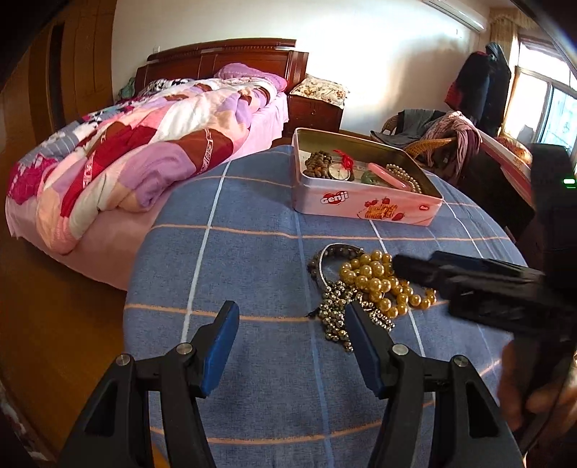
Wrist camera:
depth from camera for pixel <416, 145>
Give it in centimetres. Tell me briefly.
Along the camera's viewing axis, pixel <416, 145> is 92.6 centimetres out.
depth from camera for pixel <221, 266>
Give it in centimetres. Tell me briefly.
Along the camera's viewing axis, pixel <221, 266> is 17.8 centimetres out.
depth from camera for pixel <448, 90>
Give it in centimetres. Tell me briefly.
Along the camera's viewing axis, pixel <448, 90> is 136.4 centimetres out.
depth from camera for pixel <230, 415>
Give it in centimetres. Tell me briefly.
Along the camera's viewing axis, pixel <230, 415> is 10.0 centimetres out.
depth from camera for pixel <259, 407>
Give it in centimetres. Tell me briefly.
Along the camera's viewing axis, pixel <259, 407> is 10.7 centimetres out.
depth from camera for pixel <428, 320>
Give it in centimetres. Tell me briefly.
Along the camera's viewing axis, pixel <428, 320> is 16.7 centimetres out.
